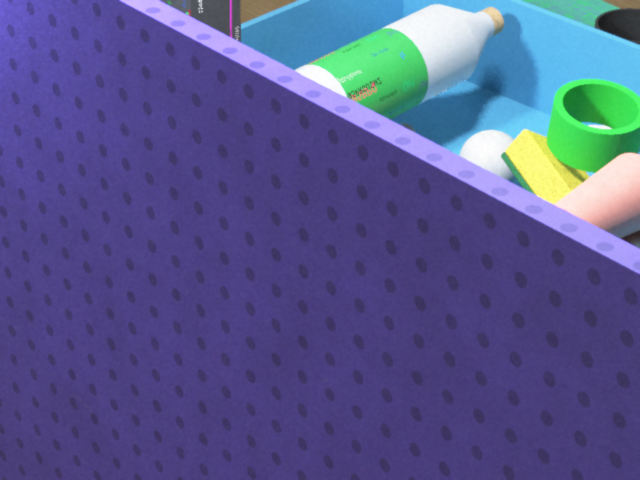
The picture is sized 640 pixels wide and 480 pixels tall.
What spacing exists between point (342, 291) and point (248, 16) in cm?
353.5

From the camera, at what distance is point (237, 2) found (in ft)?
6.97

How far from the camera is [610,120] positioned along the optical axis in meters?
2.28

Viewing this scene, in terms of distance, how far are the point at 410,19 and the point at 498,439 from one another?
105.1 cm

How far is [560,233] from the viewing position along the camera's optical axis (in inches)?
49.27

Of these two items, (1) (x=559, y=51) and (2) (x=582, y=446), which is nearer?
(2) (x=582, y=446)

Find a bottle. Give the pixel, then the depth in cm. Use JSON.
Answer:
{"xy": [408, 59], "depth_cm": 230.1}

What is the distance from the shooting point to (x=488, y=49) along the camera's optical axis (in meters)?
2.51

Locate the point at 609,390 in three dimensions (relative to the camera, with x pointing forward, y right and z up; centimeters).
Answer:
(126.4, 16.2, -8.4)

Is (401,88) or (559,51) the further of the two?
(559,51)

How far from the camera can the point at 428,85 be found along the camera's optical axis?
2325 mm

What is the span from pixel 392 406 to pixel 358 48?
91.1 centimetres

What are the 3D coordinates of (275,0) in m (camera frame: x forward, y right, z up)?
(4.996, -0.098, 0.529)

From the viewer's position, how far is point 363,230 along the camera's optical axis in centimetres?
139.1

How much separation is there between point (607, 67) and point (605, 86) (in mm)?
145

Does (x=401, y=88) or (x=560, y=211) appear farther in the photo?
(x=401, y=88)

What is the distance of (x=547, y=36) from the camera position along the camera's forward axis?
2.44 metres

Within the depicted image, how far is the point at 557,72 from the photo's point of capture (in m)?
2.45
